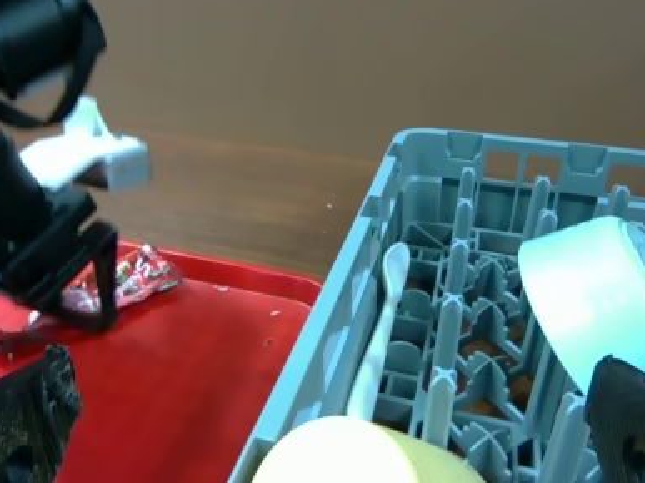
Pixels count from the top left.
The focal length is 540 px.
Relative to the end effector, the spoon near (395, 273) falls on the right.
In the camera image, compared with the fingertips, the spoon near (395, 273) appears higher.
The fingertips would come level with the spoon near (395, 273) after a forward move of 24.0 centimetres.
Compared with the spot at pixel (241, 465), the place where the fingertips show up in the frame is higher.
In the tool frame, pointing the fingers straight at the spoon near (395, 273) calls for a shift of 4.2 centimetres to the right and 13.8 centimetres down.
